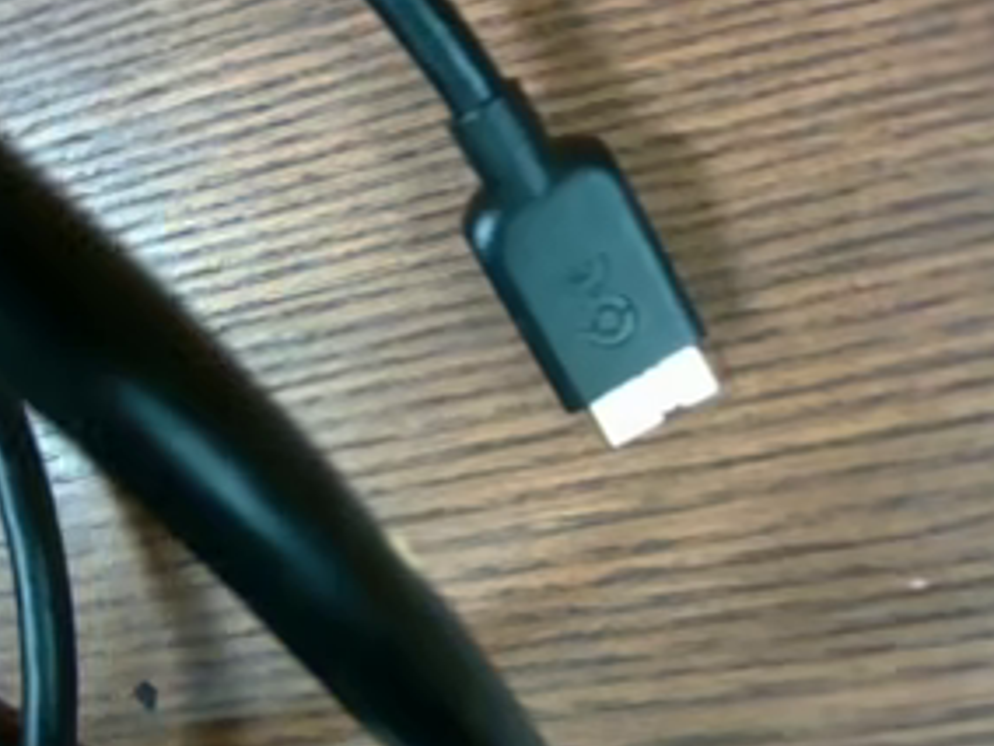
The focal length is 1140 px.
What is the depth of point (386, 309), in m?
0.12
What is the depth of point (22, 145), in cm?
12.1
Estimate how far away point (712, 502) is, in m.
0.12
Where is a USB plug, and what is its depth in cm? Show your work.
Location: (565, 243)
Opposite edges: (488, 106), (665, 416)
Size in the image = sqrt((665 - 488)**2 + (416 - 106)**2) = 357 px
Actual size ~ 3.3 cm
Distance = focal length * actual size / size in the image = 1140 * 3.3 / 357 = 10.5 cm
